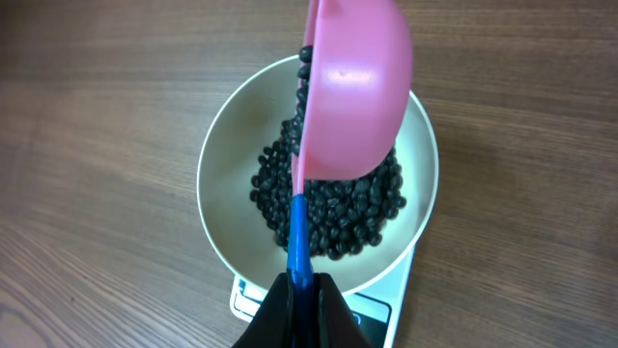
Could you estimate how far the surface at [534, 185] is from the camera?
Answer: 24.6 centimetres
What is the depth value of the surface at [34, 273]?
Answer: 43.7 centimetres
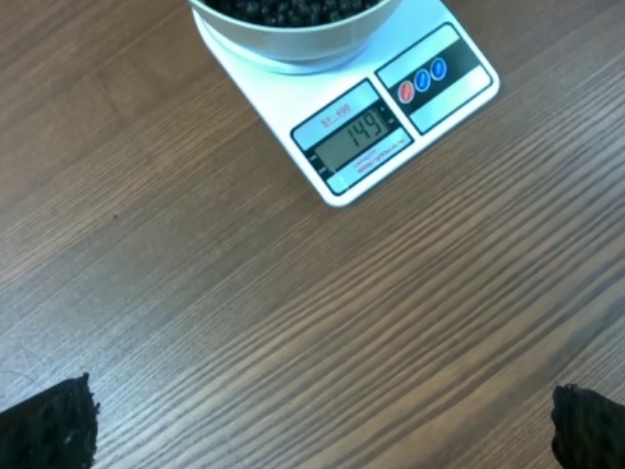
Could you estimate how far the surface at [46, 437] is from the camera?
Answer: 8.2 centimetres
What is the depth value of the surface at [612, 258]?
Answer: 33.1 centimetres
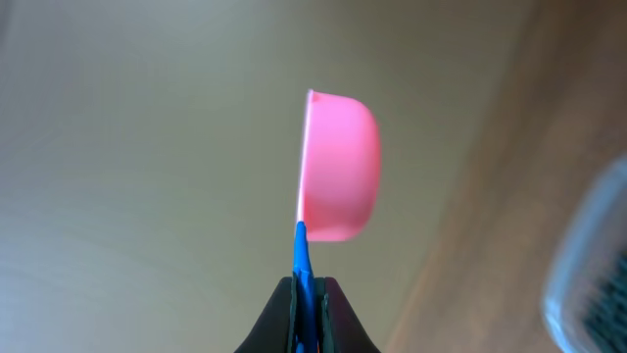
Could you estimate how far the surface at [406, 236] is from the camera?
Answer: 55.1 centimetres
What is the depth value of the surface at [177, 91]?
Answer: 47.5 centimetres
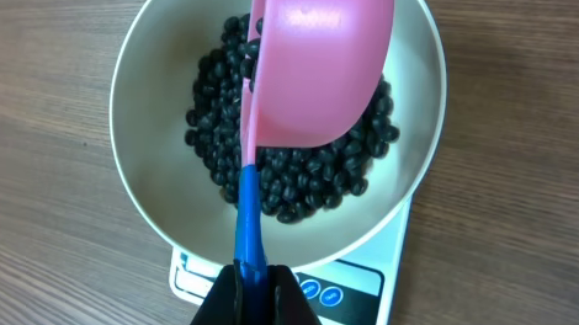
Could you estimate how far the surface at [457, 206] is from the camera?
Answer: 25.5 centimetres
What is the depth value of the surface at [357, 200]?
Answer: 22.6 centimetres
